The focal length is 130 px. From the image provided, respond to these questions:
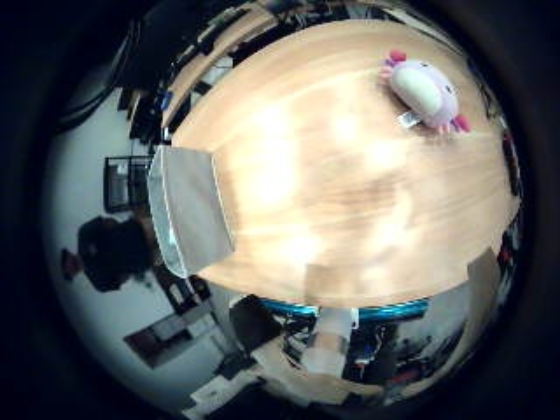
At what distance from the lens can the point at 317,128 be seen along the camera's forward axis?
222 mm

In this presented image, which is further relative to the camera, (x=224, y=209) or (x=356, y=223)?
(x=224, y=209)

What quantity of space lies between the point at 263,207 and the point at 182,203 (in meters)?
0.19

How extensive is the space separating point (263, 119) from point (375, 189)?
0.28 meters

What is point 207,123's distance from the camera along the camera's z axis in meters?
0.38

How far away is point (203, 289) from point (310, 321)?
2.65 m

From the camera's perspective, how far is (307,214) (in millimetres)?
256

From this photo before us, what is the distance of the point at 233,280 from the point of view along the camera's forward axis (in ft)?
1.33

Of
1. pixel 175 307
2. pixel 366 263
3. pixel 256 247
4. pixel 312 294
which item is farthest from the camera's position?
pixel 175 307

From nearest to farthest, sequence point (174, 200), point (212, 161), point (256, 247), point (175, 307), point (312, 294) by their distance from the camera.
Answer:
1. point (174, 200)
2. point (312, 294)
3. point (256, 247)
4. point (212, 161)
5. point (175, 307)

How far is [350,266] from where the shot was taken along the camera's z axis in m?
0.22

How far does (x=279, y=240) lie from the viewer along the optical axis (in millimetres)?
295

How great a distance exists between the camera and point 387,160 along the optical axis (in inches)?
6.79

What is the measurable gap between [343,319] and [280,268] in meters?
0.20

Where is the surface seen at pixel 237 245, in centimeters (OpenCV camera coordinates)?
(-12.1, 11.5, 36.6)

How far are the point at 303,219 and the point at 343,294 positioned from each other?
19.2 centimetres

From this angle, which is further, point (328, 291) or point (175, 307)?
point (175, 307)

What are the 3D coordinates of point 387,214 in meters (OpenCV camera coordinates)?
(0.186, 0.013, 0.184)

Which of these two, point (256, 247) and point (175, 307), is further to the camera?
point (175, 307)

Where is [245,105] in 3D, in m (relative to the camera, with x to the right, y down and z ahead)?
(-0.088, -0.270, 0.292)

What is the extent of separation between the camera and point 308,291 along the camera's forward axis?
0.896 feet

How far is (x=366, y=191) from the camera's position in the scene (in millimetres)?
198

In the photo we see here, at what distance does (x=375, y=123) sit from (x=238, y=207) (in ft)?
1.17
